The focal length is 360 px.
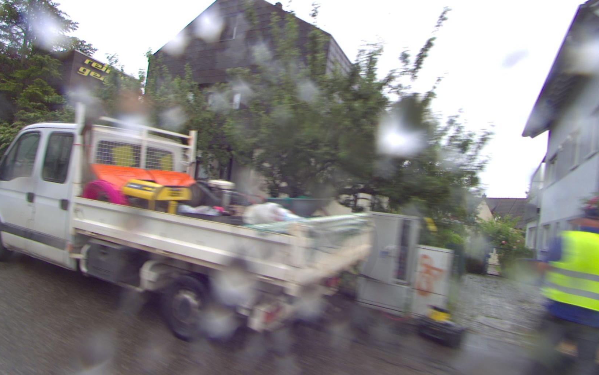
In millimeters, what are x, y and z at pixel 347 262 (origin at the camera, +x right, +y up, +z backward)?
(504, -759, -3810)

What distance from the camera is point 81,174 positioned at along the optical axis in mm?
4334

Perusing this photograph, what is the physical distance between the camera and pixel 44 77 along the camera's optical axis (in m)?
19.6

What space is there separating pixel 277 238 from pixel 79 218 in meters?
2.82

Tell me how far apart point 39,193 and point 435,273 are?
567 centimetres

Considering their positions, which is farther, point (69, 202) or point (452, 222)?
point (452, 222)

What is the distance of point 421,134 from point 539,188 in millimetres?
15799

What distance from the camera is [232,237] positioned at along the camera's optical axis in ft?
10.7

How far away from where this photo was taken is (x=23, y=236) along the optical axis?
188 inches

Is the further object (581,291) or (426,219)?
(426,219)

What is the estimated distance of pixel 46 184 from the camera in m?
4.64

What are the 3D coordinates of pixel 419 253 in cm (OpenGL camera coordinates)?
(188, -100, -575)

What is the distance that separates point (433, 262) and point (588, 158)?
8.35m

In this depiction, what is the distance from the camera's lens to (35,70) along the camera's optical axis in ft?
55.6

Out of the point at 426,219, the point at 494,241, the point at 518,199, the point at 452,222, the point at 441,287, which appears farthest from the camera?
the point at 518,199

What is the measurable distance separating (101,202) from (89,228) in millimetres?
332

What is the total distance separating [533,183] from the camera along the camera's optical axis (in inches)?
832

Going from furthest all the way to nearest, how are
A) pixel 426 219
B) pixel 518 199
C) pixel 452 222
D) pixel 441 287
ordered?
pixel 518 199
pixel 452 222
pixel 426 219
pixel 441 287

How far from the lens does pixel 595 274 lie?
2992 millimetres

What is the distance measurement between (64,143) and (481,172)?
598cm

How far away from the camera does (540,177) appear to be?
18.5 metres

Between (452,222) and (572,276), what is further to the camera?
(452,222)

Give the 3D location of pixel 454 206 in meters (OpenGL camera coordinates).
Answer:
(2.39, -0.29, -5.69)
